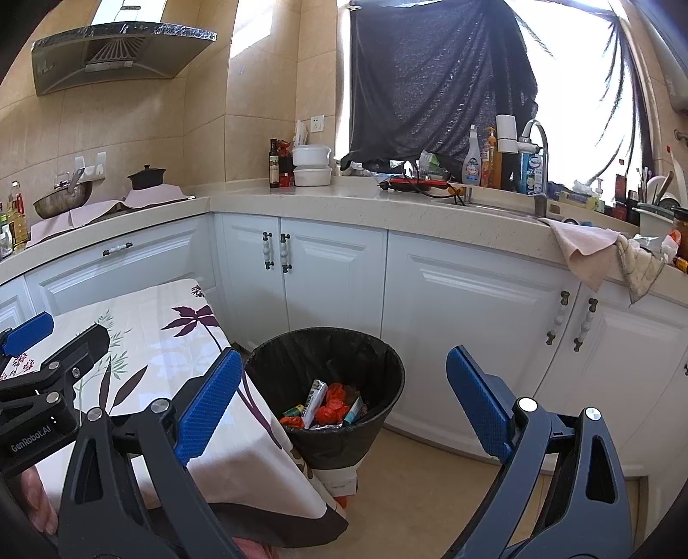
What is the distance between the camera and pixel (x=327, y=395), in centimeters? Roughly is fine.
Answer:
49 centimeters
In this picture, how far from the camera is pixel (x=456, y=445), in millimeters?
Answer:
653 millimeters
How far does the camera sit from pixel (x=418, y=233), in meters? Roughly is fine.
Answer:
0.51 meters
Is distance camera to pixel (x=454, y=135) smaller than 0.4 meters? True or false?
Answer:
false
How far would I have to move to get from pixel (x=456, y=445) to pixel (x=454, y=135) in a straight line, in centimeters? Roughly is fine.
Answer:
116 centimeters
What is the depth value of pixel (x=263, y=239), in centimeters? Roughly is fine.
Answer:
76 centimeters
